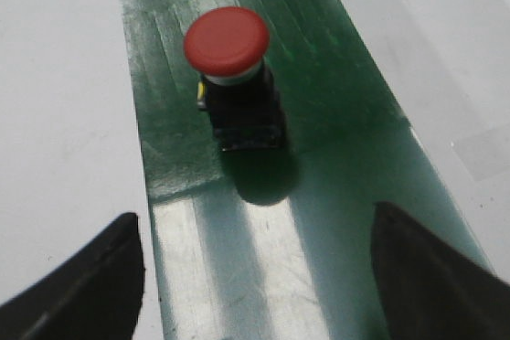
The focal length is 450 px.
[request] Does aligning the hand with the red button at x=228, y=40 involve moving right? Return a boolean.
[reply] False
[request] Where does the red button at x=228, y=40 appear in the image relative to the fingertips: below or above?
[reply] Above
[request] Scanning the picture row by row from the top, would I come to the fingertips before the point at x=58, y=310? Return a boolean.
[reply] True
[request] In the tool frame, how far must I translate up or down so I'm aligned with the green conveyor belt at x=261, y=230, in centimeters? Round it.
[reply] down 6
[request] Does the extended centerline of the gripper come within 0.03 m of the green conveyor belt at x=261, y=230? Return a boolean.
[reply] False
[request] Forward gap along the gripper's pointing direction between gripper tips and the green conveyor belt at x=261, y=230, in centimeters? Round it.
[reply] 9
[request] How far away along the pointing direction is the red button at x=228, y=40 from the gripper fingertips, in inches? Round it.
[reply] 3
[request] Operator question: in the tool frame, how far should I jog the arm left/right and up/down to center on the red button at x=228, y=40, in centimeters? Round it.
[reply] left 1 and up 4
